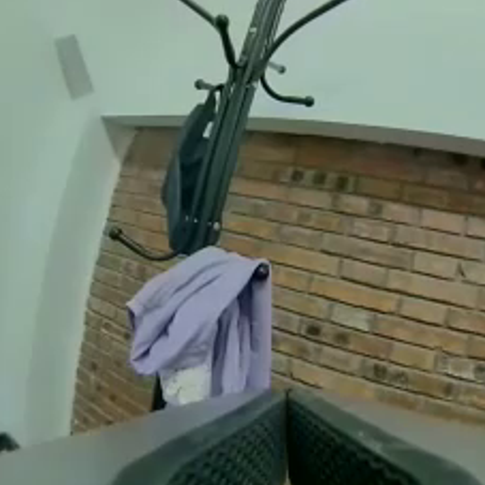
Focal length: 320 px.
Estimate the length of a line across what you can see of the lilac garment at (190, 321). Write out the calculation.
Physical span ≈ 18.4 cm
Edges: (131, 321), (270, 321)
Span in pixels = 270 − 131 = 139 px
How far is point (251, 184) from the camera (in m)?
0.970
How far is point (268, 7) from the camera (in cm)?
50.8
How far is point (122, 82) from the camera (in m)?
1.045
